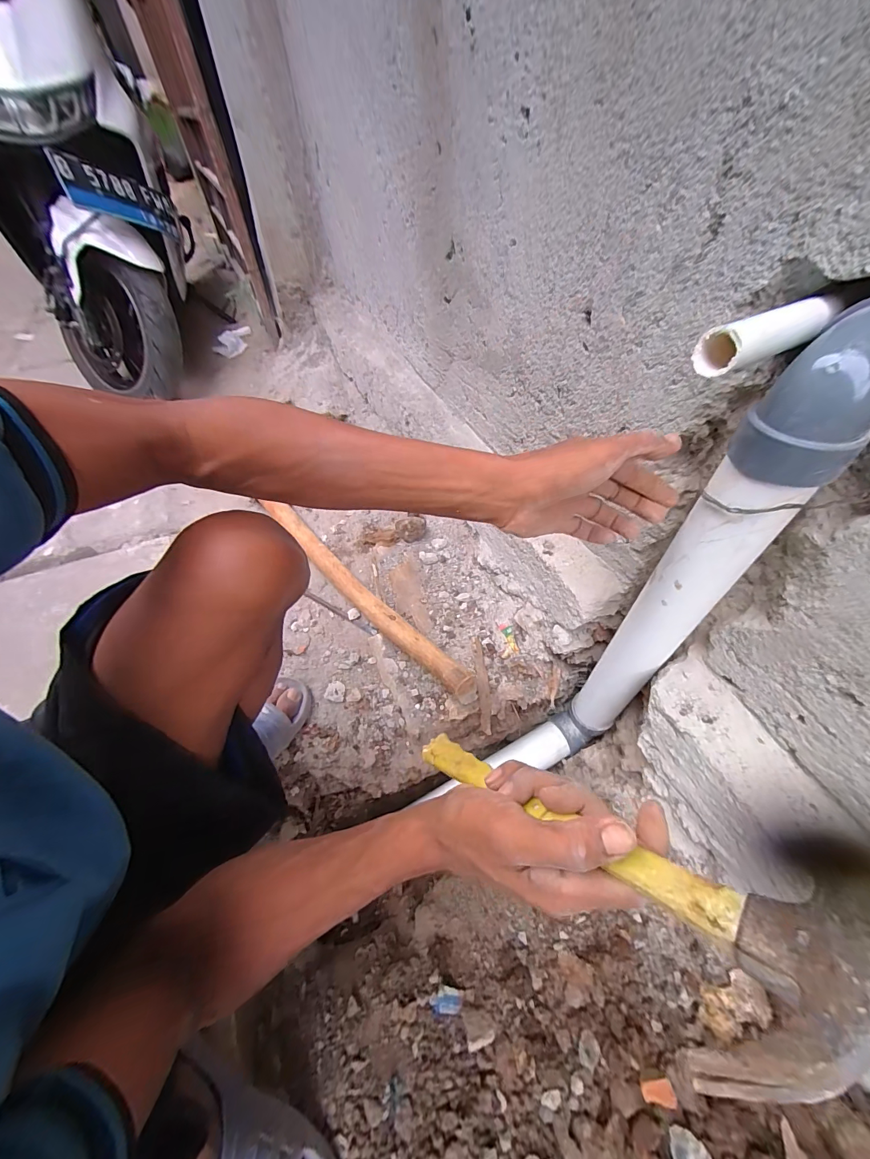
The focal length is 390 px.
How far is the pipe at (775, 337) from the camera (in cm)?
23.9
